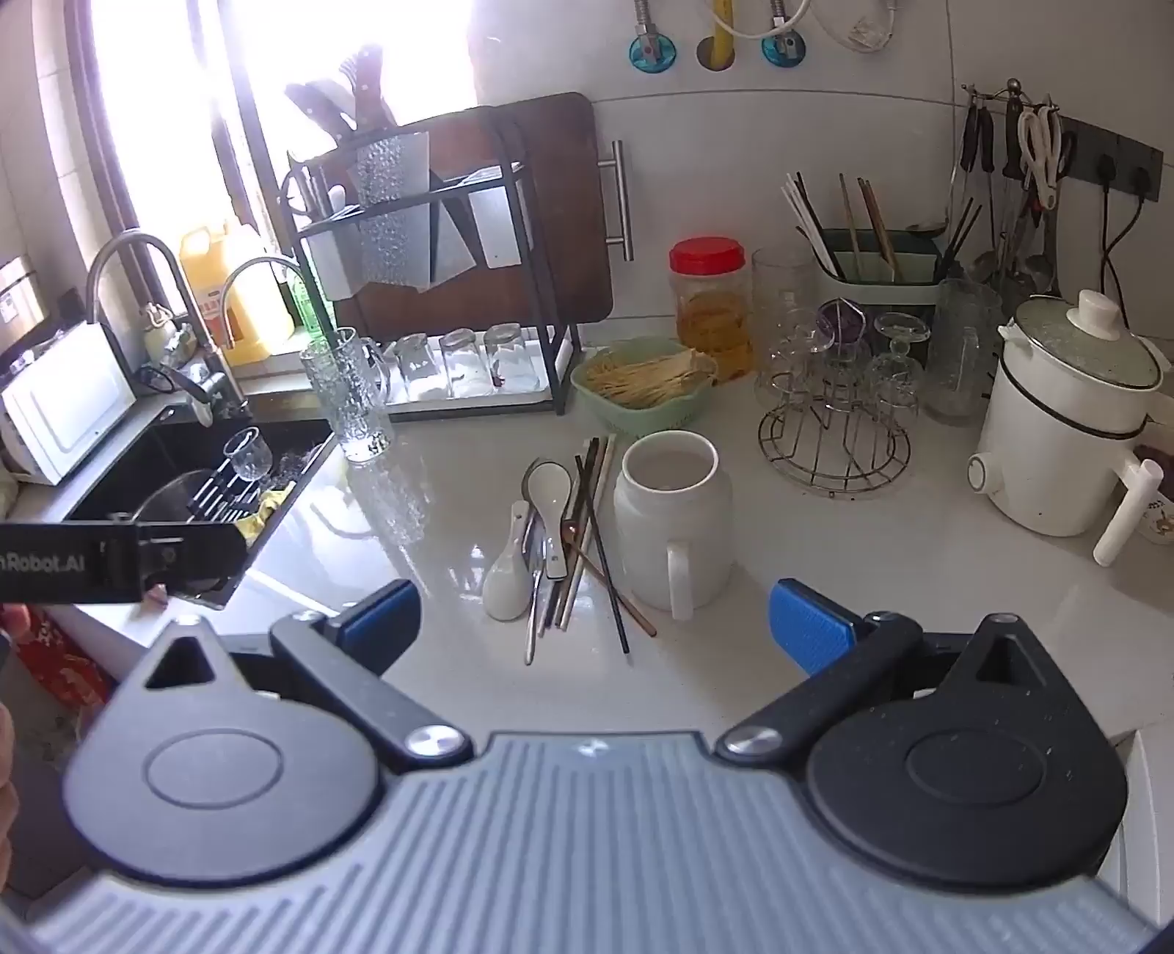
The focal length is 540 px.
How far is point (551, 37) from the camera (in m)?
0.526
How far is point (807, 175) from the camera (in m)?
0.582
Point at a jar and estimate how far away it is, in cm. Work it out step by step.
Position in the image: (711, 282)
Opposite edges: (675, 313), (748, 304)
Apparent span = sqrt((748 - 675)^2 + (313 - 304)^2) = 74 px
Physical span: about 9.1 cm
Distance = focal length * physical span / apparent span = 540 * 9.1 / 74 = 66.4 cm
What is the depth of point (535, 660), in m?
0.404
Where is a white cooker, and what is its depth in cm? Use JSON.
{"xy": [1054, 442], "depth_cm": 34.2}
